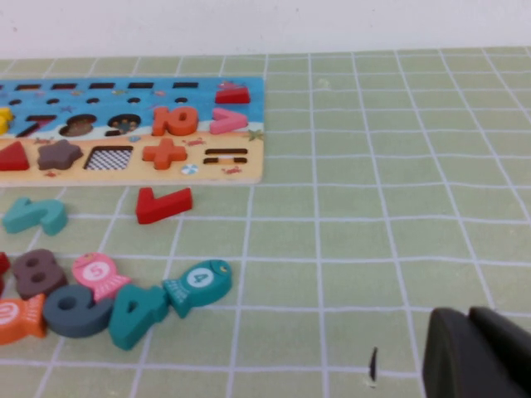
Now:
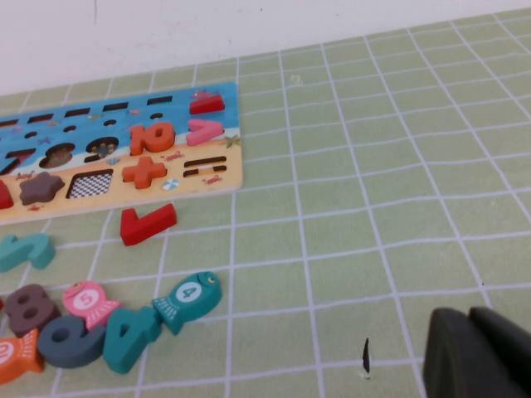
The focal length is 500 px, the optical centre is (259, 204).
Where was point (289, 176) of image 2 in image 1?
[309, 177]
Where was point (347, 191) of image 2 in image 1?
[366, 199]
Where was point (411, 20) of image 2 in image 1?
[444, 41]
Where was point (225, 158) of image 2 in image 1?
[246, 151]
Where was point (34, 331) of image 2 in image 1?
[40, 295]
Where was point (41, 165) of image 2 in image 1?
[60, 132]
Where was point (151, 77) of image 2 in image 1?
[178, 61]
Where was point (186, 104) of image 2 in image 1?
[212, 92]
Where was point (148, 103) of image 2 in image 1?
[174, 86]
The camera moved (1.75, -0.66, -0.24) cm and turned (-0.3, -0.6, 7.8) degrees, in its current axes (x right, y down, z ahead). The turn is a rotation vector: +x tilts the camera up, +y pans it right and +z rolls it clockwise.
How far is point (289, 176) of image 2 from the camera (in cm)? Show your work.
Match in image 1: (309, 177)
Lens distortion: small
Without the rotation = (309, 177) rotated by (0.3, 0.6, -7.8) degrees = (310, 167)
Parallax in x = 310 - 289 = 21 px
Pixels from centre = 310 - 259 = 51 px
Depth = (focal length * move right - pixels from centre * move ahead) / parallax = (500 * 1.75 - 51 * (-0.24)) / 21 = (875 - (-12.24)) / 21 = 887.24 / 21 = 42.2 cm
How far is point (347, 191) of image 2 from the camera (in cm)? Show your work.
Match in image 1: (366, 199)
Lens distortion: small
Without the rotation = (366, 199) rotated by (0.3, 0.6, -7.8) degrees = (370, 182)
Parallax in x = 370 - 347 = 23 px
Pixels from centre = 370 - 259 = 111 px
Depth = (focal length * move right - pixels from centre * move ahead) / parallax = (500 * 1.75 - 111 * (-0.24)) / 23 = (875 - (-26.64)) / 23 = 901.64 / 23 = 39.2 cm
